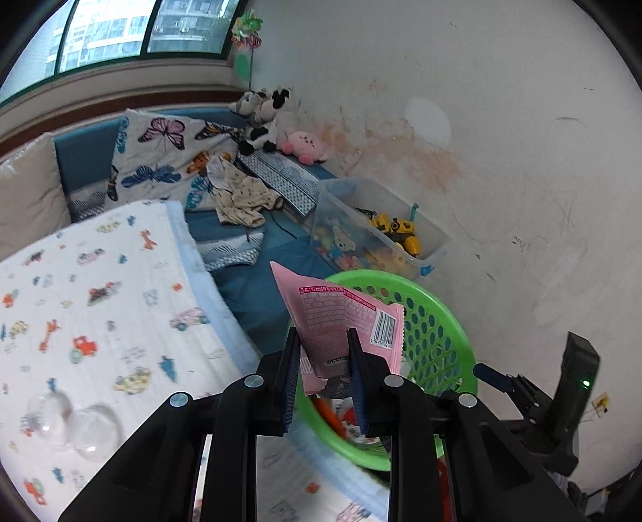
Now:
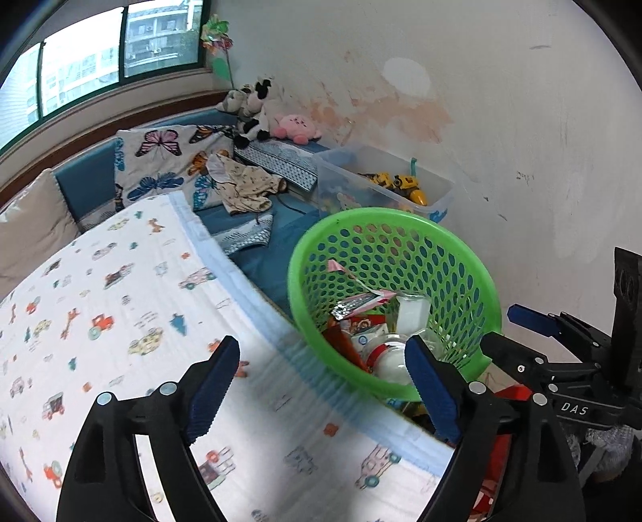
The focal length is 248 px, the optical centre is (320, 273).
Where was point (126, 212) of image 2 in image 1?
[118, 213]
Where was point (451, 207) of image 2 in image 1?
[443, 261]
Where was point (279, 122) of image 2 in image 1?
[288, 137]
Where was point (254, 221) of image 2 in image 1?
[244, 237]
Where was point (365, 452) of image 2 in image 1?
[341, 508]
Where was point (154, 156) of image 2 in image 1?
[157, 146]
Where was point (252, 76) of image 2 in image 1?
[272, 82]
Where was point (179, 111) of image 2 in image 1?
[191, 102]
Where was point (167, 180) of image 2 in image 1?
[165, 174]
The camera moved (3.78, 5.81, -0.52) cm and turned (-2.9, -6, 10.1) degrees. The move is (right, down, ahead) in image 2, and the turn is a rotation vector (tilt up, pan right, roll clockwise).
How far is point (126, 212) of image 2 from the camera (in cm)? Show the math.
In image 1: (118, 213)
Lens distortion: too large to triangulate
Estimated depth ≈ 37.6 cm
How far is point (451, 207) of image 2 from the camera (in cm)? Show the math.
In image 1: (443, 261)
Lens distortion: too large to triangulate
Estimated depth ≈ 80.0 cm
